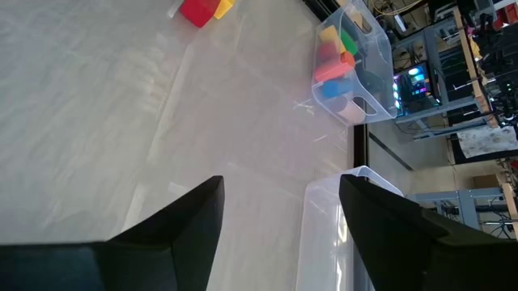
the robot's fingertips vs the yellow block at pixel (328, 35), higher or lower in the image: lower
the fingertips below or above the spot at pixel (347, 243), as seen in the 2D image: above
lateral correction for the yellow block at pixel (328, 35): 11.1 cm to the right
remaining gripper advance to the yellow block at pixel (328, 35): 39.7 cm
